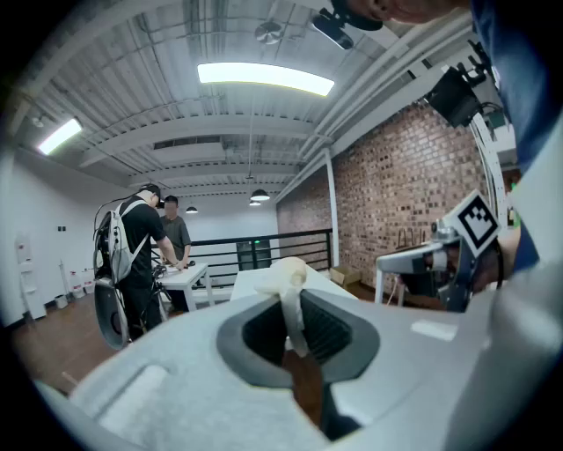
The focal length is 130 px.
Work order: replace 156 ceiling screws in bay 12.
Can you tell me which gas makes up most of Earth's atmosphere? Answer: Nitrogen
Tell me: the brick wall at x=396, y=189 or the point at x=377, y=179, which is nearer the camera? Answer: Should be the brick wall at x=396, y=189.
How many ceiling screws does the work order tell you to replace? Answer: 156 screws
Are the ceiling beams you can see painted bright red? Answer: No, they're white.
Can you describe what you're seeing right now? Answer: My gripper is holding a pale object in a large room with a brick wall, a black railing, and two people standing by a white table on the left.
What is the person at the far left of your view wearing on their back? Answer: A backpack
